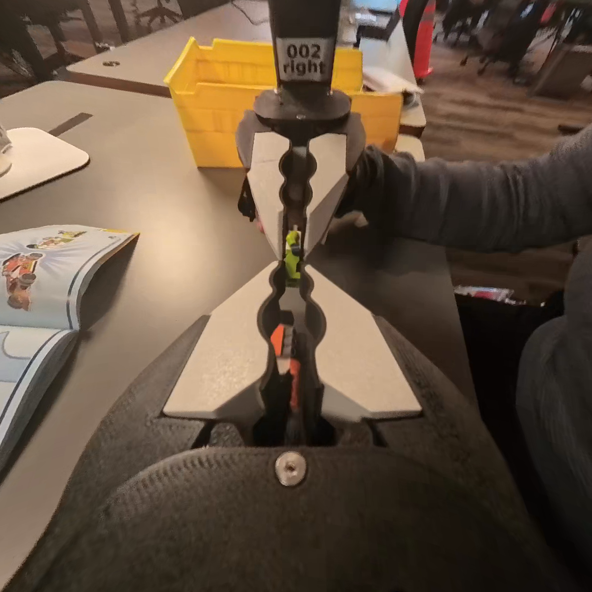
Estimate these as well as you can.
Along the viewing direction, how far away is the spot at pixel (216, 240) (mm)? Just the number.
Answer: 288
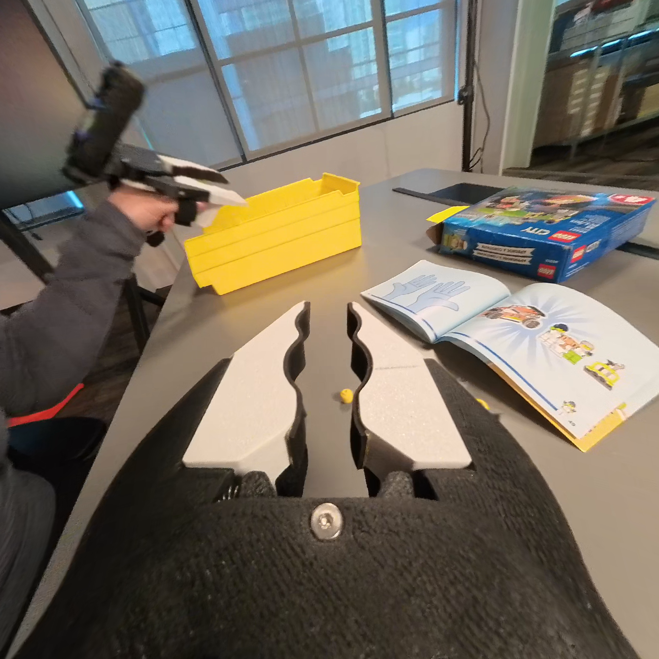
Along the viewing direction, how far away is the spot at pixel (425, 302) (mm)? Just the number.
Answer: 287
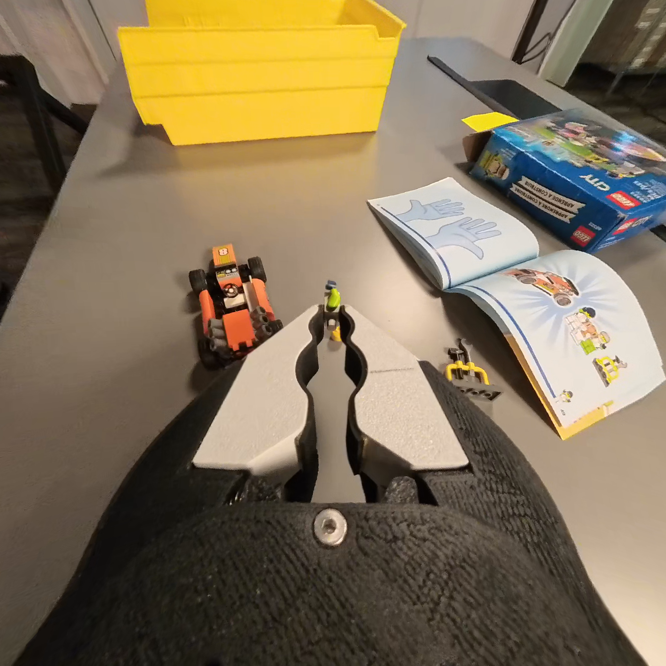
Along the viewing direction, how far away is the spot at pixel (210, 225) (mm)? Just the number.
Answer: 267
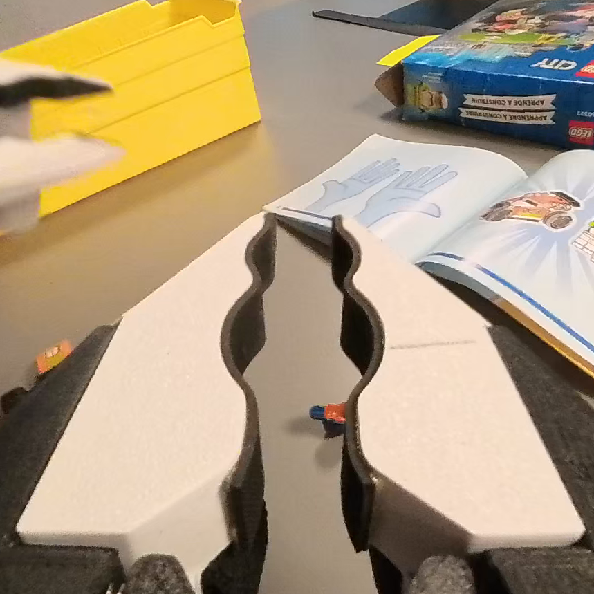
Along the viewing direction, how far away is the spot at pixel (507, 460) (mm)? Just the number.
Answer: 73
